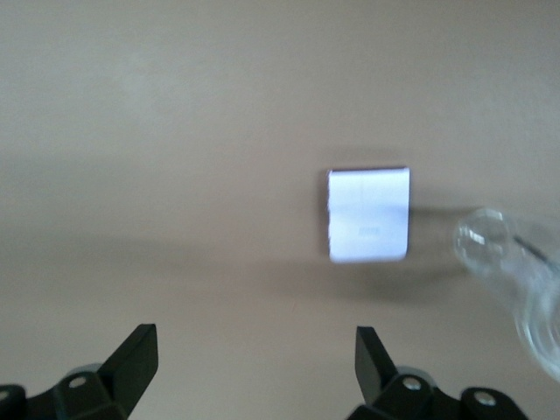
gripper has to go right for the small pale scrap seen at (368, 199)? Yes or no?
yes
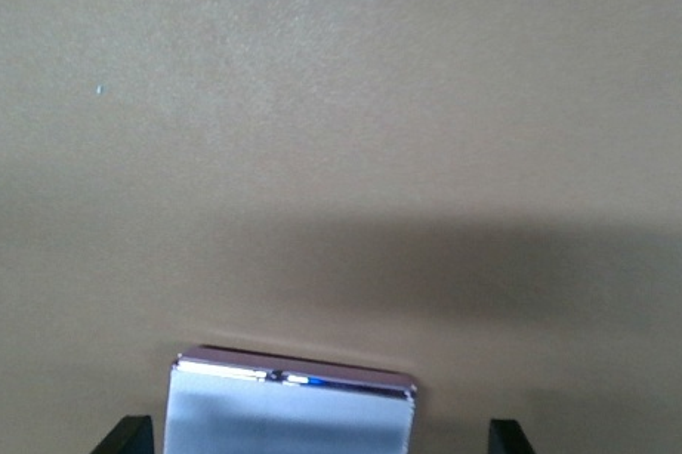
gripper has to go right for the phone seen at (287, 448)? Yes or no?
no
